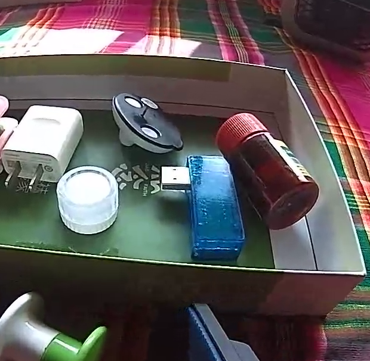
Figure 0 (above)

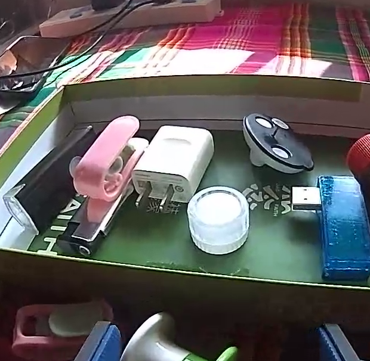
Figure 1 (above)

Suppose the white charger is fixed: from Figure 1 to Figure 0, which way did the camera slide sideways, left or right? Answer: right
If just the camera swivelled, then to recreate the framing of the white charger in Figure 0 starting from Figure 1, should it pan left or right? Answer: right
